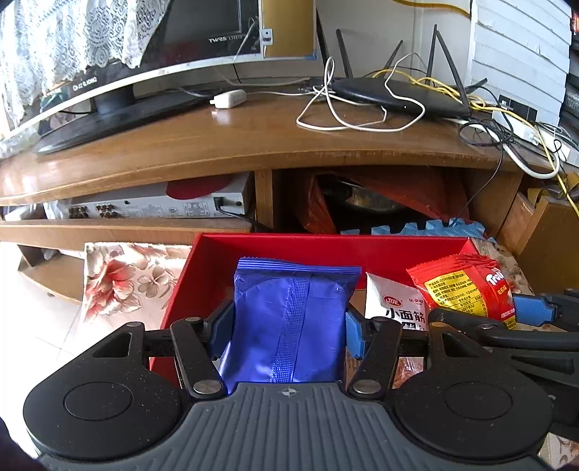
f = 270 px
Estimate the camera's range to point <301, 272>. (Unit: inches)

5.7 inches

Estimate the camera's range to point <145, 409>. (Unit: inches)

1.9 inches

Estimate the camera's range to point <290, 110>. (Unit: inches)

14.1 inches

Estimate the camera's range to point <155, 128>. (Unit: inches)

13.8 inches

